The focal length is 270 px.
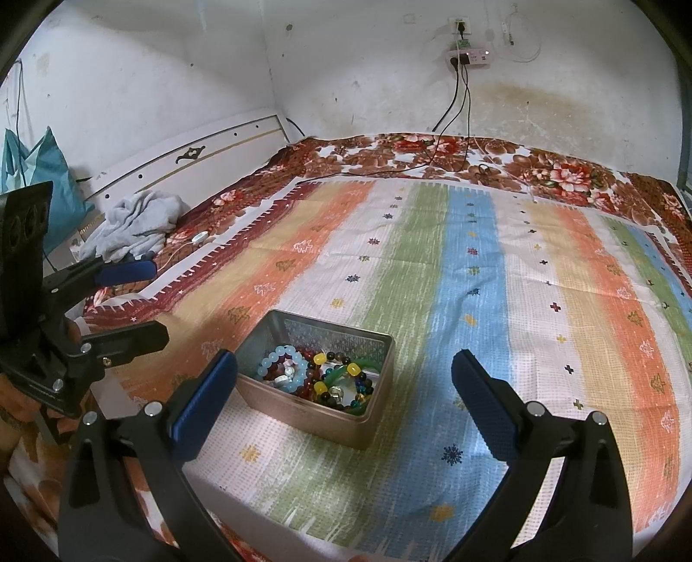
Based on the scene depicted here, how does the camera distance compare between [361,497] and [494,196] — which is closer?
[361,497]

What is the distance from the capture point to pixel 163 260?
539 mm

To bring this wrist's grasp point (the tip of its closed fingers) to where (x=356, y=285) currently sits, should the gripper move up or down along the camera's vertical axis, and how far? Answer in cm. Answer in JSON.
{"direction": "up", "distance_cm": 2.8}

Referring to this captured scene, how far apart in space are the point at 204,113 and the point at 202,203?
0.453 metres

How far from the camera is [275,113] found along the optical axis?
46.56 inches

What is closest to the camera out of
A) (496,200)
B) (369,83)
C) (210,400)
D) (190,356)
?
(210,400)

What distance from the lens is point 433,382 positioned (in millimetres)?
261

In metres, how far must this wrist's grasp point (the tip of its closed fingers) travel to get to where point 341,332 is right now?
0.137

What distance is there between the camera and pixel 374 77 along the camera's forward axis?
3.095ft

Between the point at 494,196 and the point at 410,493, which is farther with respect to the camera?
the point at 494,196

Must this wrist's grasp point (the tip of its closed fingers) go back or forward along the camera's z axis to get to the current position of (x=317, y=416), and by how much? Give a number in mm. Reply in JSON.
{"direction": "forward", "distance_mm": 66}

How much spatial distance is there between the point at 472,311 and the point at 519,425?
30.3 centimetres

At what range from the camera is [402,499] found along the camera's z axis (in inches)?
6.54

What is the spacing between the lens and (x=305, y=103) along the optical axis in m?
1.150

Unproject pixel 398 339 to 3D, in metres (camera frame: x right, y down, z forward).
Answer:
(0.066, 0.075, 0.324)

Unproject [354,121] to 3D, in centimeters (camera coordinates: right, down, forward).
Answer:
(4.0, -77.0, 112.8)

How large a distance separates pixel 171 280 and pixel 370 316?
16.33 inches

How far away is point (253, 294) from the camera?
1.367 ft

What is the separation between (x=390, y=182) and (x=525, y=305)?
0.566 meters

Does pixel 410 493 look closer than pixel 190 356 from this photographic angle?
Yes

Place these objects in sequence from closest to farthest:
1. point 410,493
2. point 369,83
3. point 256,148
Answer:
point 410,493 → point 369,83 → point 256,148

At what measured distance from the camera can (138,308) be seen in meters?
0.380

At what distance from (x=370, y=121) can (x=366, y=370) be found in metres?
1.187

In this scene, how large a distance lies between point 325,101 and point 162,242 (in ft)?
3.333

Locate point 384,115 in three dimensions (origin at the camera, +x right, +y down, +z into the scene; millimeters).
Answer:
(175, -760, 1054)

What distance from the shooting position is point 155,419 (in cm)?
5.7

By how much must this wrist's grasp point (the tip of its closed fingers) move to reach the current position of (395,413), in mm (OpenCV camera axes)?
(48, 98, 111)
